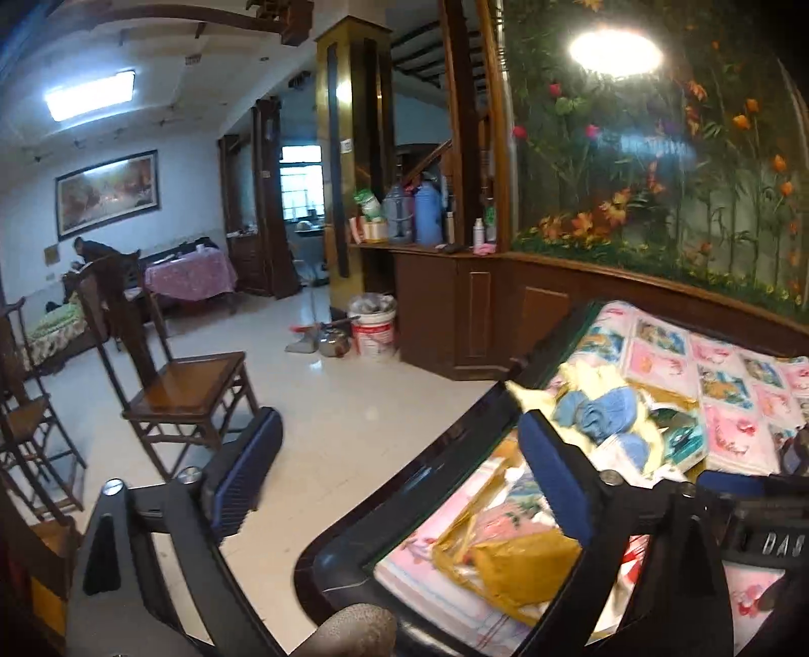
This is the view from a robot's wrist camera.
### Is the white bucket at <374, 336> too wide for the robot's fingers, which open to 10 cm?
yes

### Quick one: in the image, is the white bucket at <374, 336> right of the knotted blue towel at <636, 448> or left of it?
left

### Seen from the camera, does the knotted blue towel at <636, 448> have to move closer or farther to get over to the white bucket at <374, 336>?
farther

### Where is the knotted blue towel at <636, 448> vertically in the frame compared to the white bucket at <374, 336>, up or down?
down

